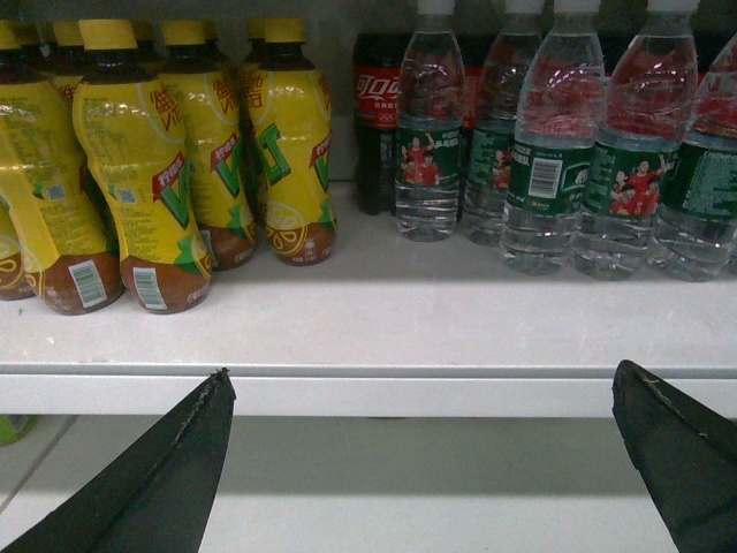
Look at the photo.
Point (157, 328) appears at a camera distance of 34.7 cm.
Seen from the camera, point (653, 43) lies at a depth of 32.8 cm.
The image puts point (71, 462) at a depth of 54.5 cm.
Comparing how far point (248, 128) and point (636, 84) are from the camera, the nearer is point (636, 84).
